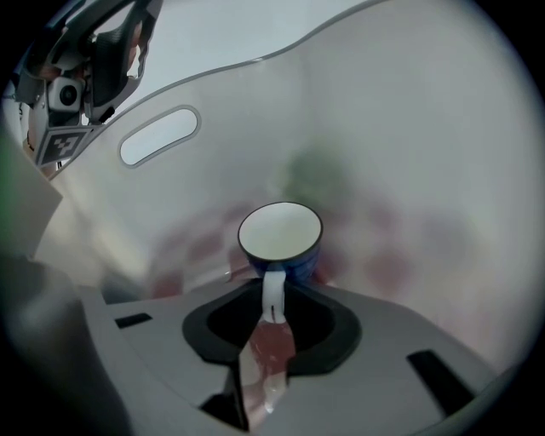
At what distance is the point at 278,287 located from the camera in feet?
0.30

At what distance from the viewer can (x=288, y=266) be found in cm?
9.9

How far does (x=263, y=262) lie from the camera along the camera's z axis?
0.334 feet

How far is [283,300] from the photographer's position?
3.58 inches

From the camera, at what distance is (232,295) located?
72 millimetres

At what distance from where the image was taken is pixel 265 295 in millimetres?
94

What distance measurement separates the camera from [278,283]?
3.70 inches
